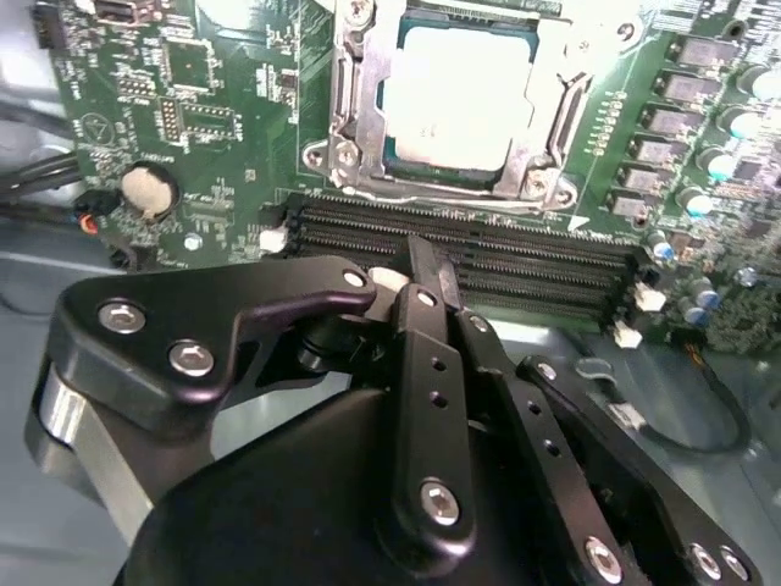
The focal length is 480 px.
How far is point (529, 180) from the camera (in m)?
0.173
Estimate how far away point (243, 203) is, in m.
0.198
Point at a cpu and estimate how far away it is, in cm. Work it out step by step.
Location: (458, 98)
Edge pixels: (385, 89), (530, 107)
Size in the image = √((530 - 385)² + (107 - 89)²) = 146 px
True size ≈ 4.8 cm
Depth = focal length · true size / size in the image = 480 · 4.8 / 146 = 15.8 cm
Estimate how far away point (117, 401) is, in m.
0.067
